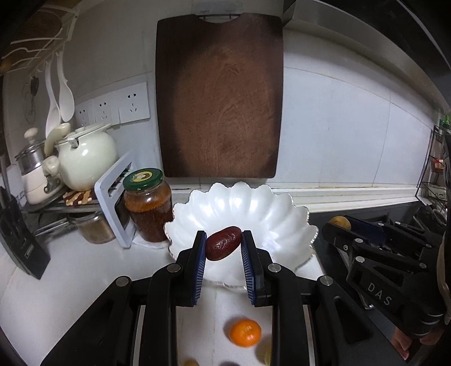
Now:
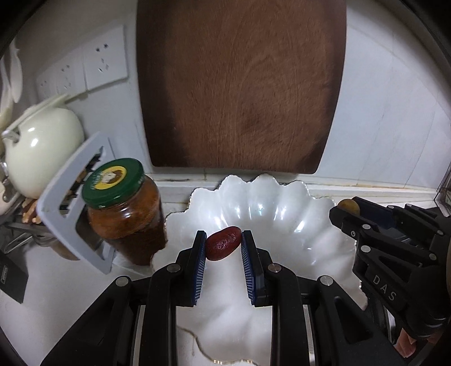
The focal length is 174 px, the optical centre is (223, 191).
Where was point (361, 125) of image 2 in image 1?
[310, 139]
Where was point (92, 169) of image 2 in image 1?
[124, 176]
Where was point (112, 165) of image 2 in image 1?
[142, 171]
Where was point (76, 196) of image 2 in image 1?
[115, 189]
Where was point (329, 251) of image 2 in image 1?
[289, 230]
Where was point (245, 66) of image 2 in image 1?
[219, 112]
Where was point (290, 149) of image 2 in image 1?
[252, 161]
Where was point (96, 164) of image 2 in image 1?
[126, 173]
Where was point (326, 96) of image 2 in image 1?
[272, 124]
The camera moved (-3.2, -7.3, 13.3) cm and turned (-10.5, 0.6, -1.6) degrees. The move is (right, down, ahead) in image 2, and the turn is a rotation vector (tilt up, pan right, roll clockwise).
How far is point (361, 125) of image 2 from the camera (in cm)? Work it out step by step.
Match in image 1: (310, 139)
Lens distortion: too large to triangulate
Depth by eye: about 22.5 cm
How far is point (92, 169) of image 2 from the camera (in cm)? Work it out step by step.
Match in image 1: (124, 176)
Lens distortion: too large to triangulate
Depth by eye: about 20.8 cm
